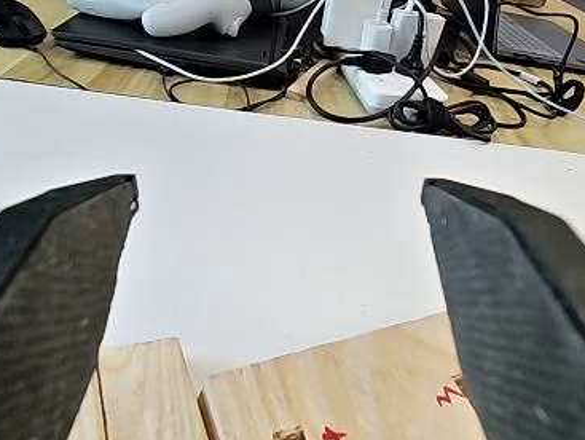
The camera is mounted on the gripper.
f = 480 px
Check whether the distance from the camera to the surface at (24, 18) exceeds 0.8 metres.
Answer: no
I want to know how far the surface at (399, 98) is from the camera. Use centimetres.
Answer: 50.2 centimetres
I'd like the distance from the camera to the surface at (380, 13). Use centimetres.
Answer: 55.6 centimetres
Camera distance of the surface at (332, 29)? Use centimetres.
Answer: 57.8 centimetres
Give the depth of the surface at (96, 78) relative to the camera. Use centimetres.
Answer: 47.8 centimetres
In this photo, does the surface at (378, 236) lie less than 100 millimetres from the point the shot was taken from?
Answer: no
